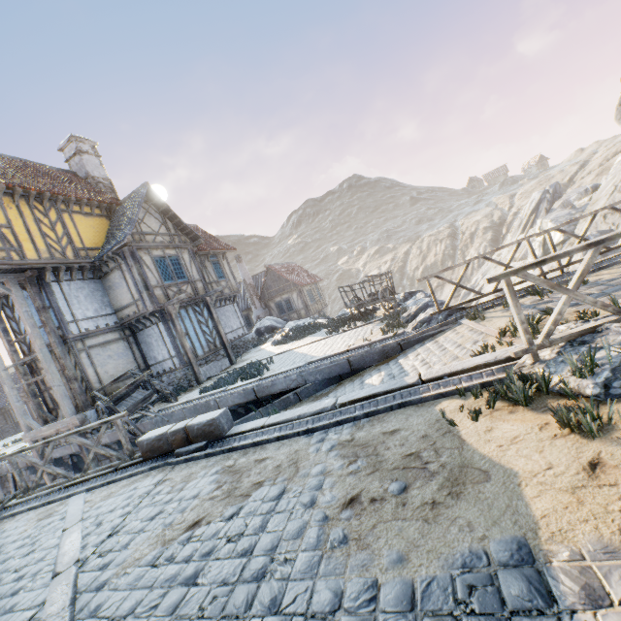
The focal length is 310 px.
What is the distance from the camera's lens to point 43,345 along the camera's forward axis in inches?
464

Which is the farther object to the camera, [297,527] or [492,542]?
[297,527]

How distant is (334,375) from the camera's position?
8.64 m

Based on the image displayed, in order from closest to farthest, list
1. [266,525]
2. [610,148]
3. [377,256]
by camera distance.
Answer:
[266,525] → [610,148] → [377,256]

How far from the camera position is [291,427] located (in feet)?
17.2

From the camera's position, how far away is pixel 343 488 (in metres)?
3.26

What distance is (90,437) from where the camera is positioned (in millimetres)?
11992

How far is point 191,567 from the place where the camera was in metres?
3.00

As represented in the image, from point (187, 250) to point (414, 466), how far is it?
1665 centimetres

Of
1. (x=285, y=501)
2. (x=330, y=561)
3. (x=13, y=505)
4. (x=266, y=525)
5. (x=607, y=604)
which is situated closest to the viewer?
(x=607, y=604)

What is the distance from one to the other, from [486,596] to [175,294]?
15667 millimetres

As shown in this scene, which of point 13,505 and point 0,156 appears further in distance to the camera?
point 0,156

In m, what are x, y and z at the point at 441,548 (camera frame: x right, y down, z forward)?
(0.93, 1.69, 2.21)

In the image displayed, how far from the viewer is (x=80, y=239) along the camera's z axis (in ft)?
45.3

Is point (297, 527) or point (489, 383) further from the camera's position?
point (489, 383)

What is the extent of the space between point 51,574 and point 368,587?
4.14 m

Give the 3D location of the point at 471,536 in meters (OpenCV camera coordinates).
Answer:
(1.14, 1.61, 2.21)

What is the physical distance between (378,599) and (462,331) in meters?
5.85

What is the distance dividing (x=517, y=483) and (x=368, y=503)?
1269 millimetres

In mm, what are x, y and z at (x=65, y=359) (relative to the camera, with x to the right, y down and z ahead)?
(-9728, 1946, 12328)

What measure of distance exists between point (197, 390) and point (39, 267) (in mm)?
7746

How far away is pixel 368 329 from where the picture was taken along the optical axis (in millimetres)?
11531

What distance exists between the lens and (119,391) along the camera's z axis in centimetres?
1091
